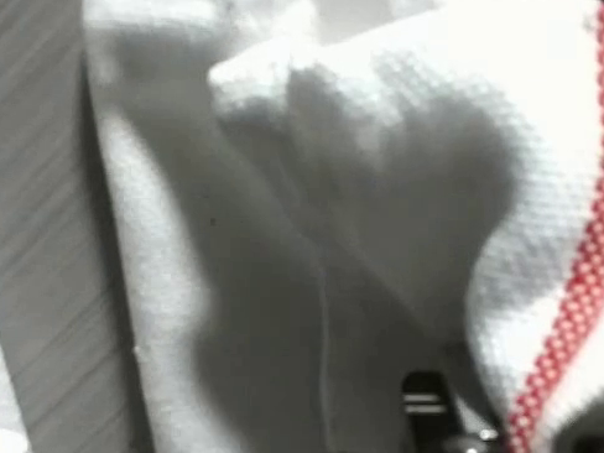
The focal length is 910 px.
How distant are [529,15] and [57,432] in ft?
0.48

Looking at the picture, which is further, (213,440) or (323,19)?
(213,440)

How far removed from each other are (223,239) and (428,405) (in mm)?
62

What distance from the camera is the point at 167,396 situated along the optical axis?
197 mm

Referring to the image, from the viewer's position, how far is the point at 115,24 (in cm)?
17.5

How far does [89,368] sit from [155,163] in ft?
0.19

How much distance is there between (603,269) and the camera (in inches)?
5.16

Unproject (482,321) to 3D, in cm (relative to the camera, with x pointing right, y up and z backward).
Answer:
(2.8, -1.5, -13.7)

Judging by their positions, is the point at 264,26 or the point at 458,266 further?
the point at 264,26

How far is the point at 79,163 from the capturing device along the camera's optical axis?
7.79 inches

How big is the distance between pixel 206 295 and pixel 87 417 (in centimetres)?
5.1

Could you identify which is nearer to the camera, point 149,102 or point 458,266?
point 458,266

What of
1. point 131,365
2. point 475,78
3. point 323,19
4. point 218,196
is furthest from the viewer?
point 131,365

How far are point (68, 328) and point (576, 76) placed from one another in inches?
5.04

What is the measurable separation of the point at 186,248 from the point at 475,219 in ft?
0.23

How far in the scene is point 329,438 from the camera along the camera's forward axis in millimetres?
190

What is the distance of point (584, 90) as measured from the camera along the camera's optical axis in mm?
136

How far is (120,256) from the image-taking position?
205 millimetres

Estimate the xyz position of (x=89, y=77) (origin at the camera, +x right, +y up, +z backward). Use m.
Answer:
(-0.044, 0.030, -0.192)

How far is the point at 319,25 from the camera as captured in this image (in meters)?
0.17

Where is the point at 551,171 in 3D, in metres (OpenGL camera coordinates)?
(0.036, 0.008, -0.130)

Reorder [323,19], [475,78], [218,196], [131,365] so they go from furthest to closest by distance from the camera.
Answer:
[131,365] → [218,196] → [323,19] → [475,78]

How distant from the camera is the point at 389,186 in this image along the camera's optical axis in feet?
0.48
